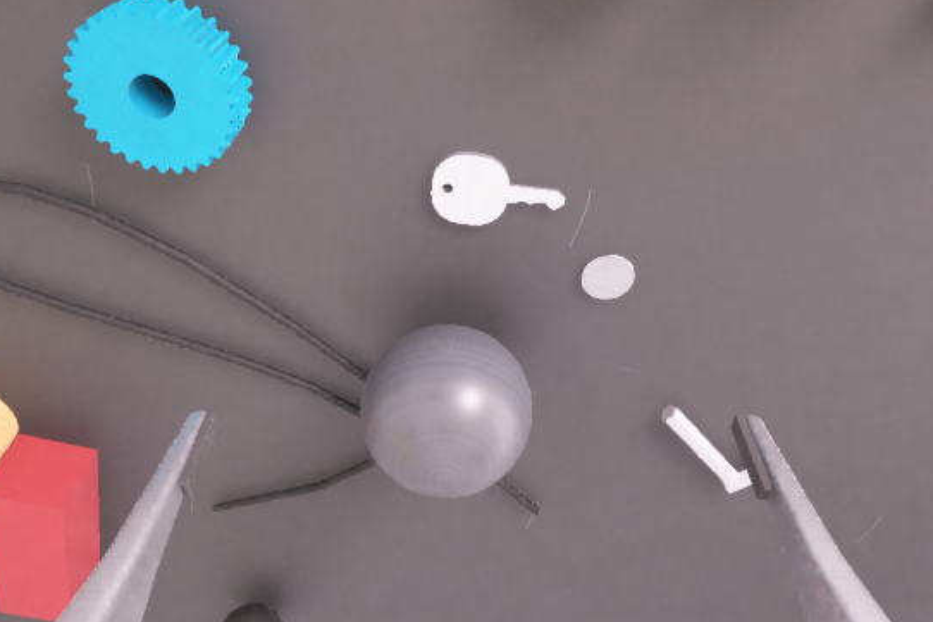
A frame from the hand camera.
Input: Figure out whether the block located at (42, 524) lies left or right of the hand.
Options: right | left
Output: left
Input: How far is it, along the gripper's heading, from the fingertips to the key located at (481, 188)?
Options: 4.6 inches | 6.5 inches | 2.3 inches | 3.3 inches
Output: 4.6 inches
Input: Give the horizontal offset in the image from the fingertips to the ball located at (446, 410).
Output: 0.4 inches left
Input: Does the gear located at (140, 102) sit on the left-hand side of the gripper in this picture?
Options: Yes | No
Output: Yes
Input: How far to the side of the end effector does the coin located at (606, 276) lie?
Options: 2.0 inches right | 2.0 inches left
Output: 2.0 inches right
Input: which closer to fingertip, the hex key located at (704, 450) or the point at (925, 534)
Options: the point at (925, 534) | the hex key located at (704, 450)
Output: the hex key located at (704, 450)
